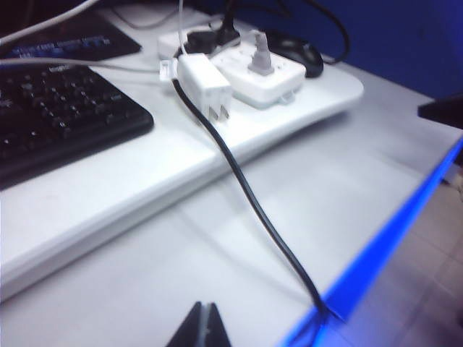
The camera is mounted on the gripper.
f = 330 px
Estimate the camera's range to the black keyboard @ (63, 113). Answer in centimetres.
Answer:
28.8 cm
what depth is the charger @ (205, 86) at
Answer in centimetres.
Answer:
31.0 cm
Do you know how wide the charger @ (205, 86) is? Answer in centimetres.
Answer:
4.0 cm
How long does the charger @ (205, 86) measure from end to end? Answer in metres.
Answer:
0.081 m
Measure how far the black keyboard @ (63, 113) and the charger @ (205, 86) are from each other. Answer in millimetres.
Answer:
127 mm
